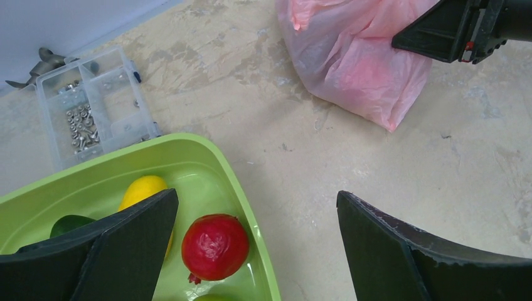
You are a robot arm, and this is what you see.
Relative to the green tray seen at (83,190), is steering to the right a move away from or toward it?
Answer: Away from.
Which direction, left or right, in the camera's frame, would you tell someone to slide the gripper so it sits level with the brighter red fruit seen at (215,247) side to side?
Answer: Left.
